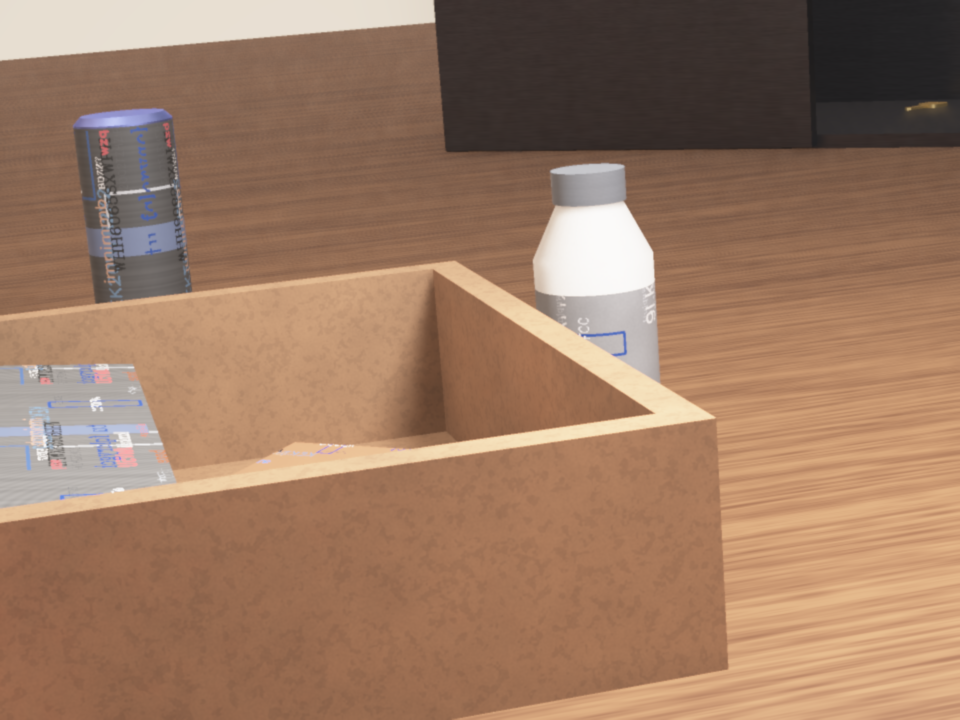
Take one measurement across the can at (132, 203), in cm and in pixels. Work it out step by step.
Actual size ~ 5.2 cm
Opposite edges: (83, 210), (181, 198)
Size in the image = sqrt((181 - 83)**2 + (210 - 198)**2) = 99 px
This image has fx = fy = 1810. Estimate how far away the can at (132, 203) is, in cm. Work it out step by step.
Distance = focal length * actual size / size in the image = 1810 * 5.2 / 99 = 95.1 cm
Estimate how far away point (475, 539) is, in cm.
49.2
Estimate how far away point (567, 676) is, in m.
0.51
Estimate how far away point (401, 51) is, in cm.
383.1
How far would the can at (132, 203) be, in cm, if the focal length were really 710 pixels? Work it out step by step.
Distance = focal length * actual size / size in the image = 710 * 5.2 / 99 = 37.3 cm
